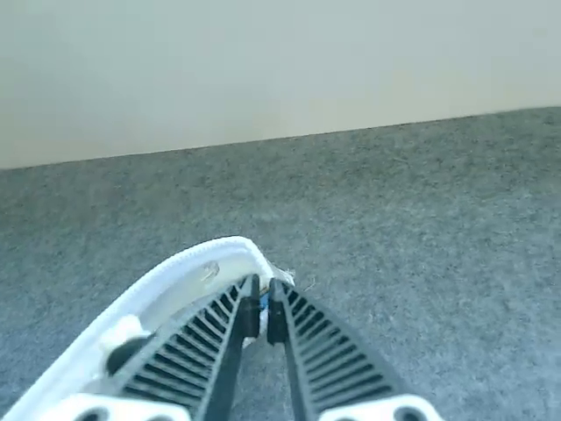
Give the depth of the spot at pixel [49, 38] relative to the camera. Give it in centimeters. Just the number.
41.2

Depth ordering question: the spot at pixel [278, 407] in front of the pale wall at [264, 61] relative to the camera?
Yes.

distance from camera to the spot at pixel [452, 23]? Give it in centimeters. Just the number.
35.8

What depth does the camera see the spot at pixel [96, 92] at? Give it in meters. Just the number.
0.460

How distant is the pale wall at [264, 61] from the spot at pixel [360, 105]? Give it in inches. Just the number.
4.4

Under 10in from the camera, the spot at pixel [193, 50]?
No.

